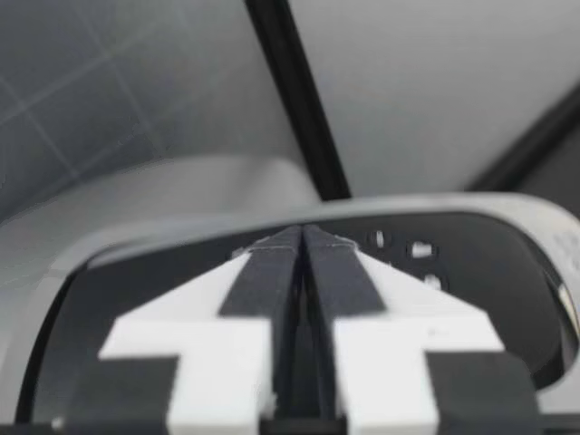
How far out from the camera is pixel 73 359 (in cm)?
19.8

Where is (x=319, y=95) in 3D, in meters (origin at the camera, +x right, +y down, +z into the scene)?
(0.008, -0.082, 0.401)

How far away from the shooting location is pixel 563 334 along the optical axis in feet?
0.582

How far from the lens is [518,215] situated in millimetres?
214

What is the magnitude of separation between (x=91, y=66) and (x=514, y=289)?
0.794ft

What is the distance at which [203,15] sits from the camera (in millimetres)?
337

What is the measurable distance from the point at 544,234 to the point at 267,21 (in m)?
0.220

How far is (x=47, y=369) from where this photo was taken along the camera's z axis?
0.197m

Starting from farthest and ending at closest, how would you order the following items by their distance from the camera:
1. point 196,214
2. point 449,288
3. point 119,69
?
point 119,69, point 196,214, point 449,288

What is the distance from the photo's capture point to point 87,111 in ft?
1.040

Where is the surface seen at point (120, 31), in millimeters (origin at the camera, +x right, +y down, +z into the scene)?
(-101, -99, 310)

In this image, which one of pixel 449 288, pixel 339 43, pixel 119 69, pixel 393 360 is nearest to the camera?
pixel 393 360

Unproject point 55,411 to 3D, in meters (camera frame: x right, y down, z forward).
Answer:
(-0.081, 0.063, 0.185)

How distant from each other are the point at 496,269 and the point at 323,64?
9.50 inches

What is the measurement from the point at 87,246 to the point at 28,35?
0.380 ft

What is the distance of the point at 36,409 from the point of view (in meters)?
0.188

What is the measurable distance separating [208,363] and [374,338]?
18 millimetres

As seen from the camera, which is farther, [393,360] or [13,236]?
[13,236]

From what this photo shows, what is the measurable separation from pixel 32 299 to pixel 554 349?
190mm

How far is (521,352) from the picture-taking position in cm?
17.1

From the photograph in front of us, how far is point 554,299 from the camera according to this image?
18.6 centimetres

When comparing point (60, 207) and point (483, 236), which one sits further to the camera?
point (60, 207)

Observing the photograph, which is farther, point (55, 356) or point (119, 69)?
point (119, 69)
